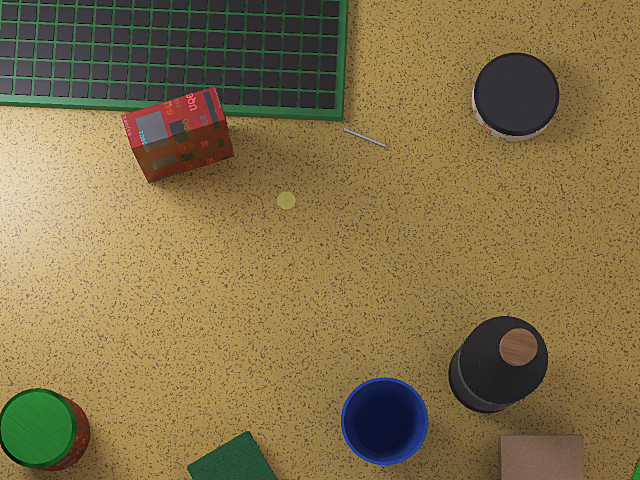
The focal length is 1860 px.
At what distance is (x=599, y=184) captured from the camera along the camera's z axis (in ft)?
6.107

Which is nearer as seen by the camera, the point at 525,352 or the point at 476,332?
the point at 525,352

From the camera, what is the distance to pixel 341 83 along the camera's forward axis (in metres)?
1.862

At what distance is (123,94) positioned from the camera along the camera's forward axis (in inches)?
73.12

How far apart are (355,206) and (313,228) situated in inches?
1.87

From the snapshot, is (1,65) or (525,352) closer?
(525,352)

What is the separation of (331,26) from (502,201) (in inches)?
9.67

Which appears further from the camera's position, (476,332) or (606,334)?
(606,334)

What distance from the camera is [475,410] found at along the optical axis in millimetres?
1815

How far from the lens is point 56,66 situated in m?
1.861

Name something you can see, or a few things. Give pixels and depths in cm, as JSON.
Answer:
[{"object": "cup", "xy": [384, 421], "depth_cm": 182.2}]

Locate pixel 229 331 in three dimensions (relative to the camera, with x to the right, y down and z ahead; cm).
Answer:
(-9.0, 9.1, 183.9)

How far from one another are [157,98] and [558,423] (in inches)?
20.14

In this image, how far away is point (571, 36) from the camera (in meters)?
1.884

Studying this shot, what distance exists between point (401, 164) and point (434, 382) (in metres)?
0.221

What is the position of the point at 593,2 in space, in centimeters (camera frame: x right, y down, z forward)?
(27.8, -24.2, 189.0)

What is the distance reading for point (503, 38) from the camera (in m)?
1.884

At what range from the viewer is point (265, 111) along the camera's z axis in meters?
1.858
